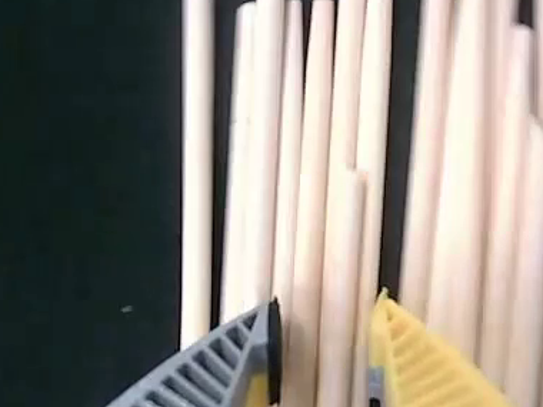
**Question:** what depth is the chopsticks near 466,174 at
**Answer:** 0.128 m

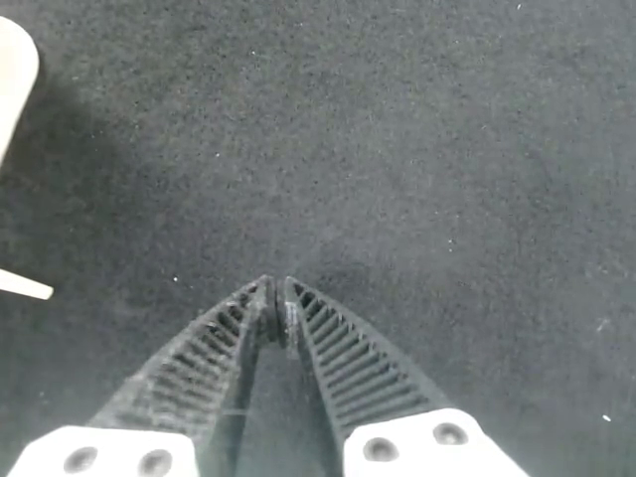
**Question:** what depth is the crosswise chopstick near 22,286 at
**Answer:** 0.140 m

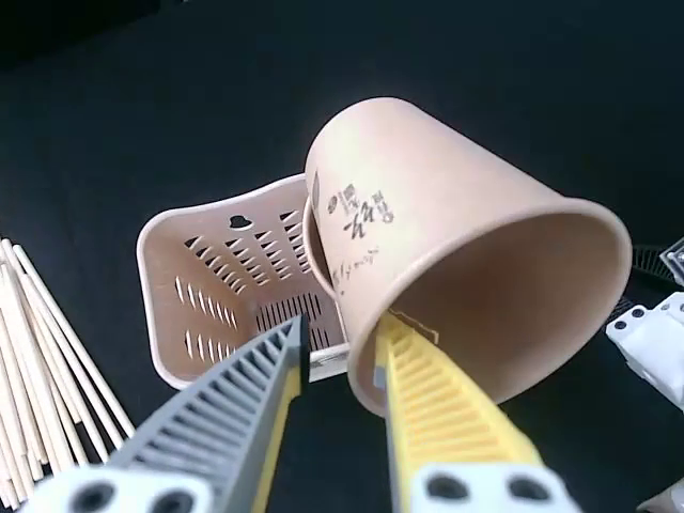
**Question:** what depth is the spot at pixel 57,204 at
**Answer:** 0.398 m

